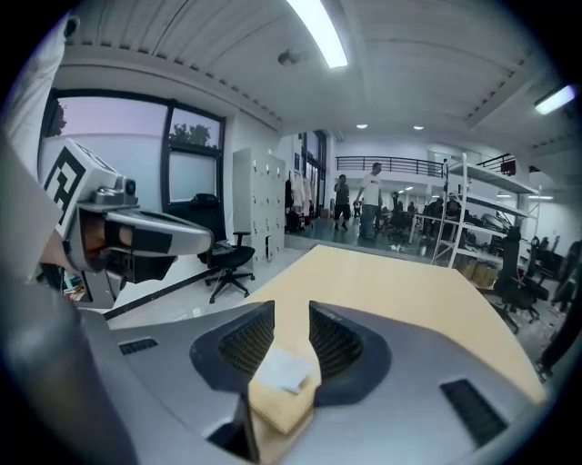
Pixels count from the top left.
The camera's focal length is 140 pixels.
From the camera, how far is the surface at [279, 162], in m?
2.188
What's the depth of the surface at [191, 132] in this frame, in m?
1.477
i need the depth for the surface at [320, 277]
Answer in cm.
58.0
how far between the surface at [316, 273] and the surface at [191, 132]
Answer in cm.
245.5
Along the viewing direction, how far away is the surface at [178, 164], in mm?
1460
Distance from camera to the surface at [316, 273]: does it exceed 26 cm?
yes
